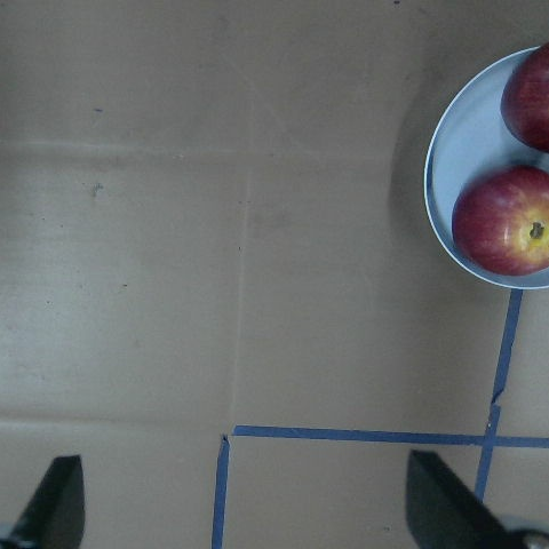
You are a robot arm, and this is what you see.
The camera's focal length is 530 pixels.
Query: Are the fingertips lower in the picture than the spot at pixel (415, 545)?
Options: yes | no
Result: no
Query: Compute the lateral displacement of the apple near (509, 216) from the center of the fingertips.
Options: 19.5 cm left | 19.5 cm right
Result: 19.5 cm right
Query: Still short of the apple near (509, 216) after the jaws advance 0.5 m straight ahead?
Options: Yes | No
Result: No
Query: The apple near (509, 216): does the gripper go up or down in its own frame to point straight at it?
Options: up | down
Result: up
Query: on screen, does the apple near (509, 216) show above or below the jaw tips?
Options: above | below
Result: above
